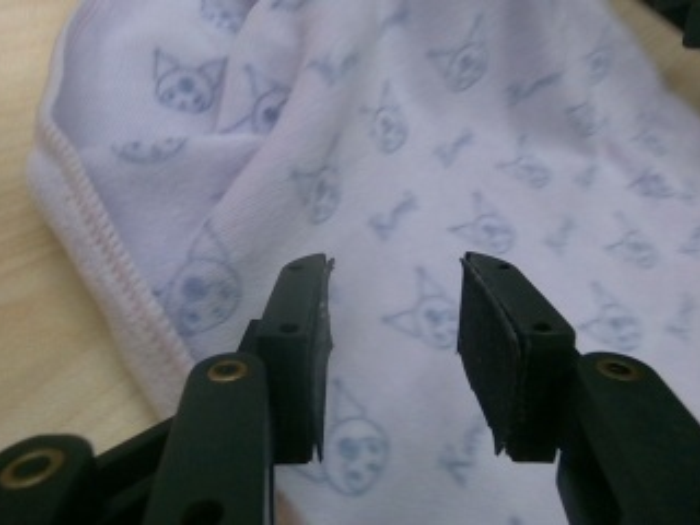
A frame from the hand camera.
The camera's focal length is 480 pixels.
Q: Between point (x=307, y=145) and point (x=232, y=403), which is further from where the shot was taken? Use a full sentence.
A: Of point (x=232, y=403) and point (x=307, y=145), the more remote from the camera is point (x=307, y=145).
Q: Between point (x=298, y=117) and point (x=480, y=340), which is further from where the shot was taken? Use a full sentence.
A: Of point (x=480, y=340) and point (x=298, y=117), the more remote from the camera is point (x=298, y=117).
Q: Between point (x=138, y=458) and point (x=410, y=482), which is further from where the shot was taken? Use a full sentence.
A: Of point (x=410, y=482) and point (x=138, y=458), the more remote from the camera is point (x=410, y=482).
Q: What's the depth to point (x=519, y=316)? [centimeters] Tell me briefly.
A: The photo places point (x=519, y=316) at a depth of 7.8 centimetres.
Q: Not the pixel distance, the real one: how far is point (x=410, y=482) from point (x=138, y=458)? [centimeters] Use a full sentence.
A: Measured point to point, point (x=410, y=482) and point (x=138, y=458) are 8.5 centimetres apart.
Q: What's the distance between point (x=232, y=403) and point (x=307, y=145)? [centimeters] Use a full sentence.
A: A string stretched from point (x=232, y=403) to point (x=307, y=145) would measure 9.6 centimetres.
